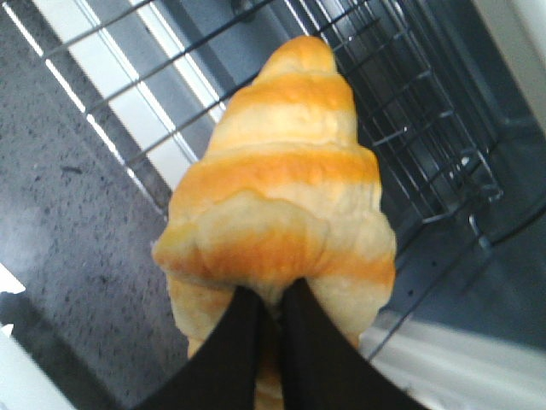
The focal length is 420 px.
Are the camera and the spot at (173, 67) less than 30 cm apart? Yes
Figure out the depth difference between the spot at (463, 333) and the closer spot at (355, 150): Approx. 6.3 cm
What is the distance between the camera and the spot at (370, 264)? Approx. 11.8 cm
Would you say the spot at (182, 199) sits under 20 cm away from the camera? Yes
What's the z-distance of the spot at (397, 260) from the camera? Approx. 26.5 cm
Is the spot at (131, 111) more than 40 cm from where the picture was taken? No
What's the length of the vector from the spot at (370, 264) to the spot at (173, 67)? Approx. 14.3 cm
